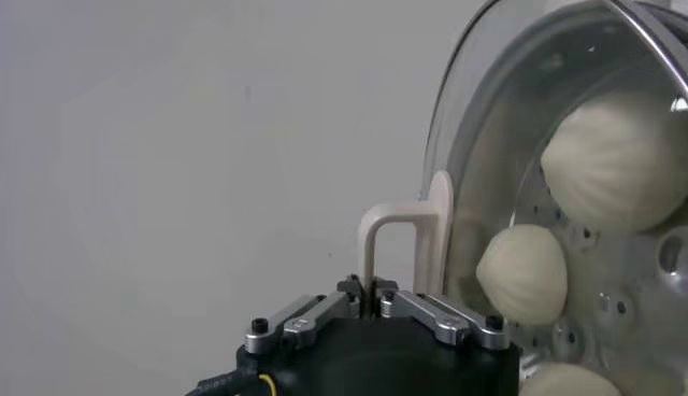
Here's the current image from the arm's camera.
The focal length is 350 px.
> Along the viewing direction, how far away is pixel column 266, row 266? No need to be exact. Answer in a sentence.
Relative to the camera, pixel column 266, row 266 sits at a depth of 0.53 m.
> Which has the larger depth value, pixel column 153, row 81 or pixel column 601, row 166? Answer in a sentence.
Out of pixel column 153, row 81 and pixel column 601, row 166, the one further from the camera is pixel column 153, row 81.
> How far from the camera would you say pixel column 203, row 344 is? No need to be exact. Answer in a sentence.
Looking through the camera, pixel column 203, row 344 is about 0.55 m away.
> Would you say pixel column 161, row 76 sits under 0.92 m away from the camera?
Yep.
